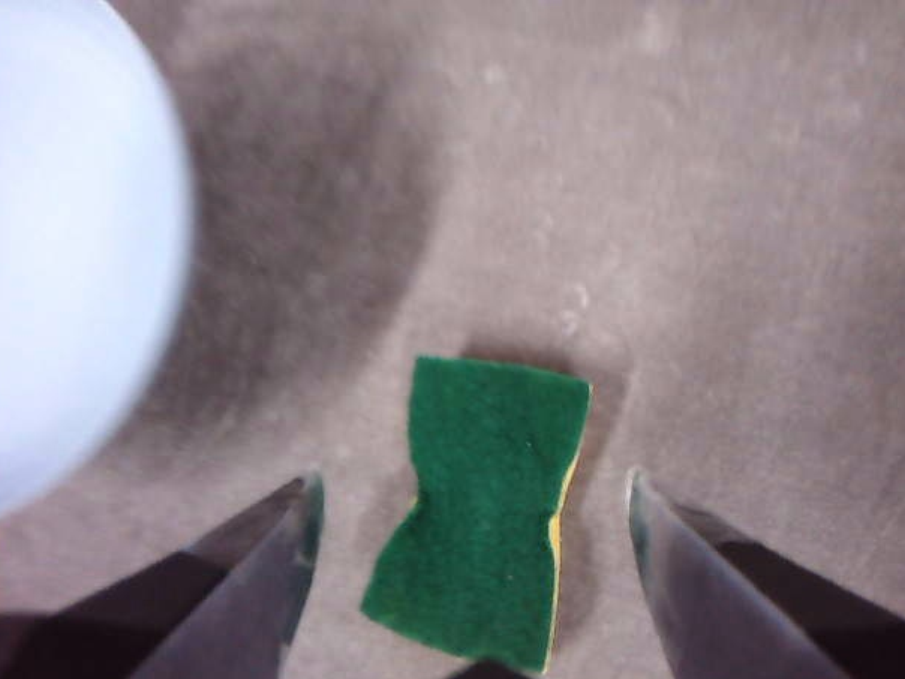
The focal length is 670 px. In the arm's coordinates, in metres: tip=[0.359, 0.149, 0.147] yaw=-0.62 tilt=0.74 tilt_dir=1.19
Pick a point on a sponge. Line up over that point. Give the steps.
Sponge: at (463, 583)
Going straight down, the gripper lands at: (541, 536)
Gap right in the image ≈ -0.028 m
Gap up in the image ≈ -0.016 m
Image right, in the arm's axes = (cos(yaw), sin(yaw)) = (cos(-0.62), sin(-0.62)) = (0.814, -0.581)
Image up, in the arm's axes = (-sin(yaw), cos(yaw)) = (0.581, 0.814)
Move = gap right * image right + gap up * image up = -0.028 * (0.814, -0.581) + (-0.016) * (0.581, 0.814) = (-0.032, 0.003) m
New position = tip + move = (0.359, 0.149) + (-0.032, 0.003) = (0.327, 0.152) m
Length of the move = sqrt((-0.032)^2 + 0.003^2) = 0.032 m
Lined up before moving (within 0.02 m)? 0.032 >= 0.02, so no
